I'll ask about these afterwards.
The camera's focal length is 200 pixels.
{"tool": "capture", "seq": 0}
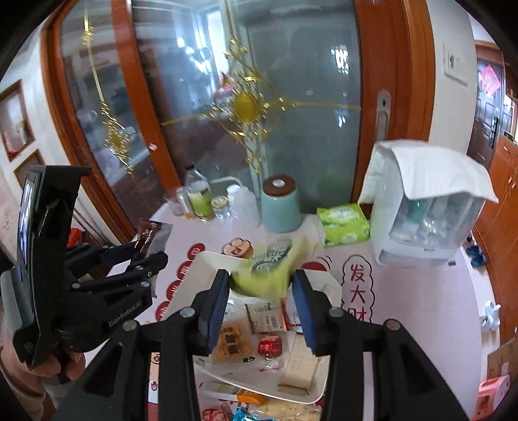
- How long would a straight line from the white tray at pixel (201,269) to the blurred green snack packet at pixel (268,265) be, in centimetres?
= 35.8
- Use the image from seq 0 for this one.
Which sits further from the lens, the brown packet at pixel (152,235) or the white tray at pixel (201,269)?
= white tray
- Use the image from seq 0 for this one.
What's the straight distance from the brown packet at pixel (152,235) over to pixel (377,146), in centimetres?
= 43.8
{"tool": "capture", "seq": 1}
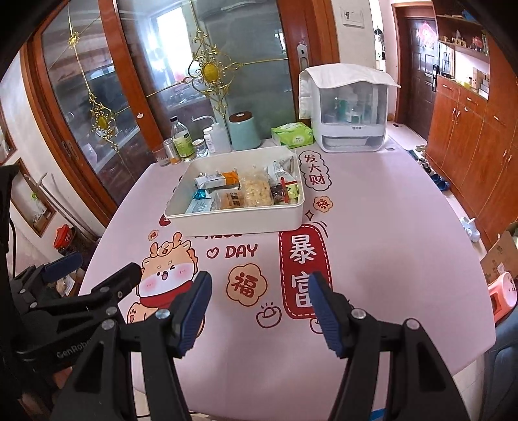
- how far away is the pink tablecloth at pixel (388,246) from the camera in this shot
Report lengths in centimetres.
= 35.7
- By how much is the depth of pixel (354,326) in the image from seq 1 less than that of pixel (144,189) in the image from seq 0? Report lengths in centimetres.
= 77.7
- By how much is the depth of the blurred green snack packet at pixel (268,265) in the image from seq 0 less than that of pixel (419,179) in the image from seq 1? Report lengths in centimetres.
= 35.4
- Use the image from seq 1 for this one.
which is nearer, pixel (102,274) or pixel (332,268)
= pixel (332,268)
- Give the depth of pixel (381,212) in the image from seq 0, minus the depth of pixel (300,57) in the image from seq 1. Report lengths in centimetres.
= -12.8
